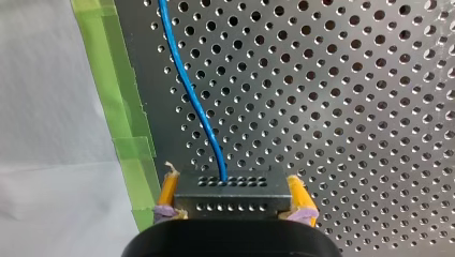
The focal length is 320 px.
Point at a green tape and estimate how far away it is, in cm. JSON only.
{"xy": [96, 12], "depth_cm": 28.4}
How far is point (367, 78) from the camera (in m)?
0.29
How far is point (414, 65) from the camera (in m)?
0.28
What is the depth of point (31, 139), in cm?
34.8
